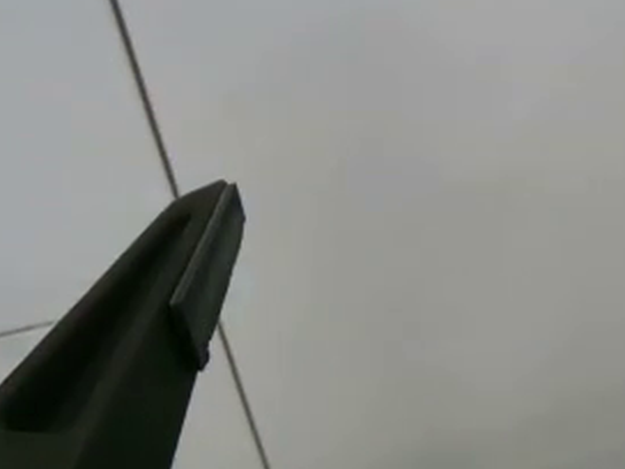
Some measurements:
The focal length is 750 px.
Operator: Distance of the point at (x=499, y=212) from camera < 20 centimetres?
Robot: no
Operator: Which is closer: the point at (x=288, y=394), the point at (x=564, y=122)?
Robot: point at (x=564, y=122)
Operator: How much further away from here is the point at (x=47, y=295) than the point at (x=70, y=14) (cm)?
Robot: 6.8
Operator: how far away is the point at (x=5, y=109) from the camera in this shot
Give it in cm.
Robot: 28.8
